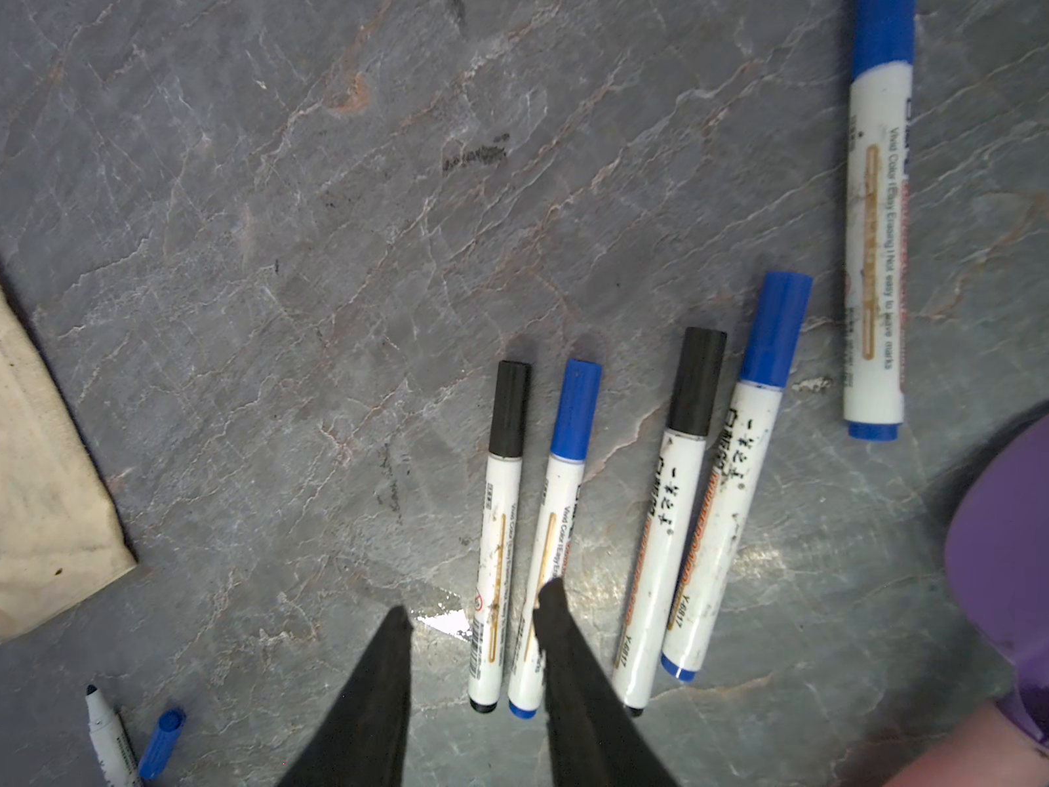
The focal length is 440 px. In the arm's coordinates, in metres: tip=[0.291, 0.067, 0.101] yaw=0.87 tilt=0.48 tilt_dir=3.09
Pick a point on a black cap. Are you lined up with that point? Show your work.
Black cap: pixel (694, 391)
Where the gripper would land: (538, 492)
Error right in the image ~ 0.055 m
Error up in the image ~ 0.042 m
Image right, in the arm's axes = (cos(yaw), sin(yaw)) = (cos(0.87), sin(0.87)) = (0.645, 0.764)
Image up, in the arm's axes = (-sin(yaw), cos(yaw)) = (-0.764, 0.645)
Move = error right * image right + error up * image up = 0.055 * (0.645, 0.764) + 0.042 * (-0.764, 0.645) = (0.003, 0.069) m
New position = tip + move = (0.291, 0.067) + (0.003, 0.069) = (0.294, 0.136) m
Length of the move = sqrt(0.003**2 + 0.069**2) = 0.069 m
Lined up (within 0.02 m)? 0.069 >= 0.02, so no
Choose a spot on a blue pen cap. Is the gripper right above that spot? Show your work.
Blue pen cap: pixel (882, 42)
Where the gripper would land: (538, 492)
Error right in the image ~ 0.099 m
Error up in the image ~ 0.137 m
Image right, in the arm's axes = (cos(yaw), sin(yaw)) = (cos(0.87), sin(0.87)) = (0.645, 0.764)
Image up, in the arm's axes = (-sin(yaw), cos(yaw)) = (-0.764, 0.645)
Move = error right * image right + error up * image up = 0.099 * (0.645, 0.764) + 0.137 * (-0.764, 0.645) = (-0.041, 0.164) m
New position = tip + move = (0.291, 0.067) + (-0.041, 0.164) = (0.250, 0.231) m
Length of the move = sqrt((-0.041)**2 + 0.164**2) = 0.169 m
Lined up (within 0.02 m)? 0.169 >= 0.02, so no
